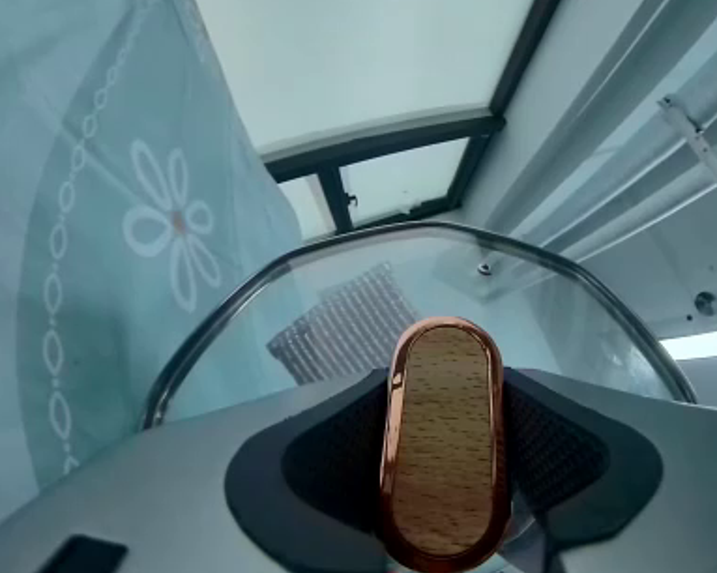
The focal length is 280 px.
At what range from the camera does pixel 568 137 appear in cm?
94.1

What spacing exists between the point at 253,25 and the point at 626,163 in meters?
1.45

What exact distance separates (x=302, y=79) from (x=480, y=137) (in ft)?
3.17

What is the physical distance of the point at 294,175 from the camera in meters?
1.17

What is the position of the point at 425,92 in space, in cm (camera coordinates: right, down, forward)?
(24.6, -81.5, 99.0)

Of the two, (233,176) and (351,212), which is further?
(351,212)

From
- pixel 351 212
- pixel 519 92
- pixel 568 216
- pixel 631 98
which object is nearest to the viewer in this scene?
pixel 631 98

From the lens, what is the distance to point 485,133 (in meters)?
1.20

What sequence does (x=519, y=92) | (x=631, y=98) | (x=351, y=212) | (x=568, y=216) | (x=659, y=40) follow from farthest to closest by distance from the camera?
(x=351, y=212) → (x=568, y=216) → (x=519, y=92) → (x=631, y=98) → (x=659, y=40)

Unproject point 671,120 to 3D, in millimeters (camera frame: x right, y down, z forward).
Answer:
(1028, -531, 458)

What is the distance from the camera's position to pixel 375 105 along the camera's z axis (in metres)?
1.01

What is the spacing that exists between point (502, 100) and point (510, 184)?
465 millimetres

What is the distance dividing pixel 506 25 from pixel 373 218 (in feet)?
4.69

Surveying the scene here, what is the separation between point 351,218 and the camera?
73.34 inches

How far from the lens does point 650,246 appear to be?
159.0 cm

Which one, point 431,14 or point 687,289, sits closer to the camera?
point 431,14

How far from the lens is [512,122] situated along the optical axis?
3.563 feet

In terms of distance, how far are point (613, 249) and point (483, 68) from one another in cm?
238.8

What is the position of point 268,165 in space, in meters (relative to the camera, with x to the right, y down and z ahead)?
(-0.389, -0.478, 1.121)

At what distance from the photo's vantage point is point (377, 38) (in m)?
0.72

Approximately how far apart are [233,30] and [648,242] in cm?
308.4

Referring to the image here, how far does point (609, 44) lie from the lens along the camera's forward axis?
438mm

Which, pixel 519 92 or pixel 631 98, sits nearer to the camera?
pixel 631 98
